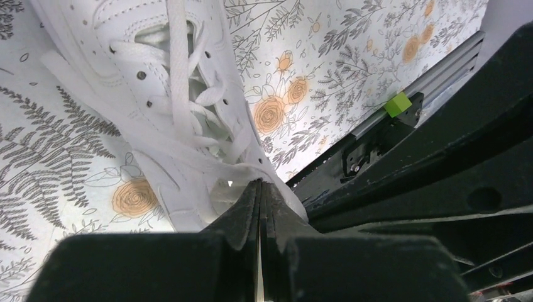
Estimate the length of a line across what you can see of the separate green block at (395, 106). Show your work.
Real size ~ 3.8 cm
Edge pixels: (387, 112), (407, 98)
Apparent size = sqrt((407 - 387)**2 + (112 - 98)**2) = 24 px
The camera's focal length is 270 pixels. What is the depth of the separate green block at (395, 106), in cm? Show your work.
Distance from the camera = focal length * real size / apparent size = 270 * 3.8 / 24 = 42.8 cm
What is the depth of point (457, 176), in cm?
9.1
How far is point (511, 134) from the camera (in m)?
0.097
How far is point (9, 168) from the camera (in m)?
0.169
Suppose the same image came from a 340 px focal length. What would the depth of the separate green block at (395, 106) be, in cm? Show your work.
Distance from the camera = focal length * real size / apparent size = 340 * 3.8 / 24 = 53.8 cm
